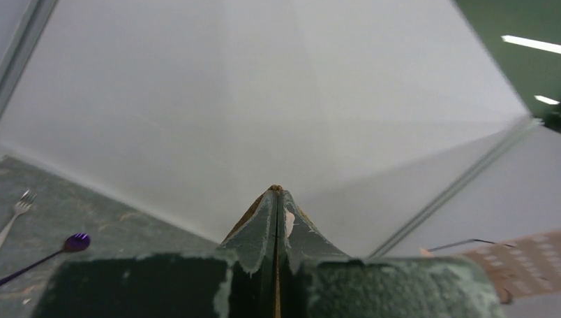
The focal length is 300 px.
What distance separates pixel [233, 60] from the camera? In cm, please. approx. 71.7 centimeters
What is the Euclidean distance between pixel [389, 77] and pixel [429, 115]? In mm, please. approx. 195 millimeters
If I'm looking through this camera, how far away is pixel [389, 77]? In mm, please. approx. 803 millimeters
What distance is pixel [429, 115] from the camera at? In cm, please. approx. 88.7 centimeters
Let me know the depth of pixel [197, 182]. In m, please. approx. 0.861 meters
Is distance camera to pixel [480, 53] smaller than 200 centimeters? yes
